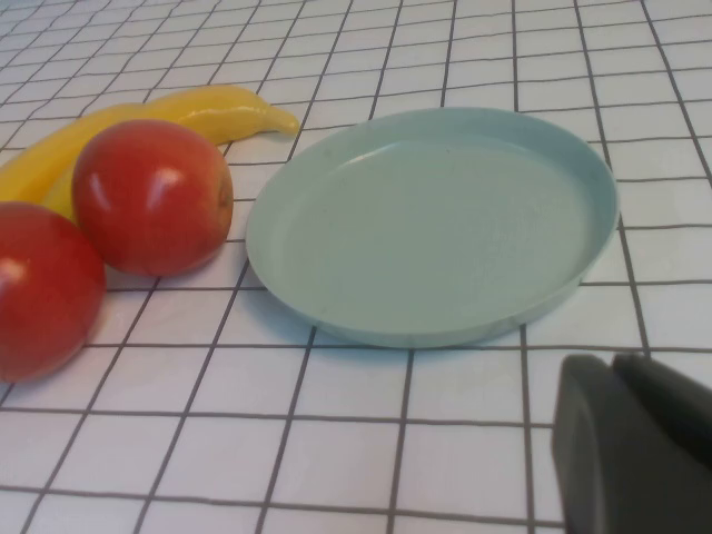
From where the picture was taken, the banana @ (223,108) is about forty-five centimetres away.
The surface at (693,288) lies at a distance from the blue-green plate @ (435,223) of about thirteen centimetres.
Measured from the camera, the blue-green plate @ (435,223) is thirty-seven centimetres away.
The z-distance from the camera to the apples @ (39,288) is twenty-nine centimetres.
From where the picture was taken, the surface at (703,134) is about thirty-nine centimetres away.
